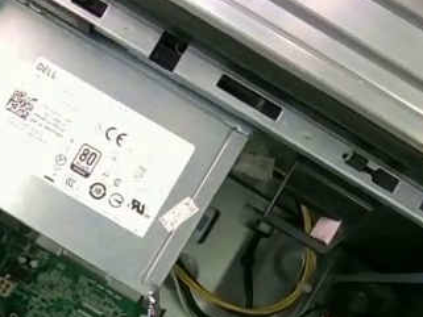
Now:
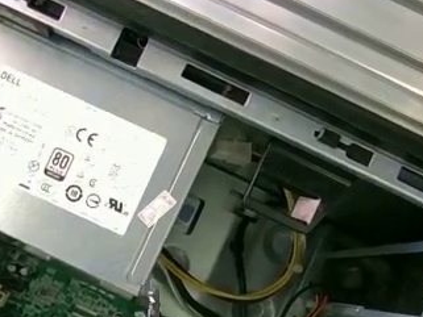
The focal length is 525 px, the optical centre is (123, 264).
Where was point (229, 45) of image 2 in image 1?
[268, 59]
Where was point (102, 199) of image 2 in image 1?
[125, 199]
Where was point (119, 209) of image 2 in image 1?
[141, 211]
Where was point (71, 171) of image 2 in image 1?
[97, 169]
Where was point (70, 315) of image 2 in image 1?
[75, 311]
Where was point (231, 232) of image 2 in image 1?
[243, 245]
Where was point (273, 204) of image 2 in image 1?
[291, 221]
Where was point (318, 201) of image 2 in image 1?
[338, 223]
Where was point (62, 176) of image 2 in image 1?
[88, 173]
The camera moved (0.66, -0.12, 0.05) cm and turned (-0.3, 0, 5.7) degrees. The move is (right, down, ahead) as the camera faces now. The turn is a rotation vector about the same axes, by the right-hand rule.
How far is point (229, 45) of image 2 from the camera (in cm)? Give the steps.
Same point in image 1: (268, 59)
Lens distortion: small
Without the rotation = (268, 59) rotated by (0.3, 0, -5.7) degrees = (247, 42)
Shift in x = 247 - 229 = 18 px
Pixels from centre = 247 - 123 = 124 px
Depth = (focal length * move right - pixels from centre * move ahead) / shift = (525 * 0.66 - 124 * 0.05) / 18 = (346.5 - 6.2) / 18 = 340.3 / 18 = 18.9 cm
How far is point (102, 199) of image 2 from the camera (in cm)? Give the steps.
Same point in image 1: (125, 199)
Lens distortion: small
Without the rotation = (125, 199) rotated by (0.3, 0, -5.7) degrees = (118, 196)
Shift in x = 118 - 102 = 16 px
Pixels from centre = 118 - 123 = -5 px
Depth = (focal length * move right - pixels from centre * move ahead) / shift = (525 * 0.66 - (-5) * 0.05) / 16 = (346.5 - (-0.25)) / 16 = 346.75 / 16 = 21.7 cm
